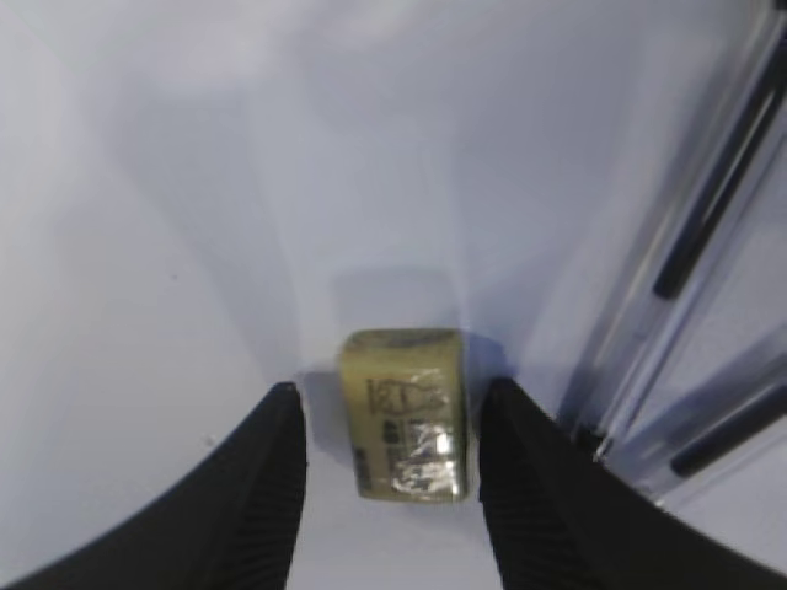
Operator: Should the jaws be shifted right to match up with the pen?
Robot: Yes.
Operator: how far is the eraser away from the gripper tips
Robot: Approximately 1.0 centimeters.
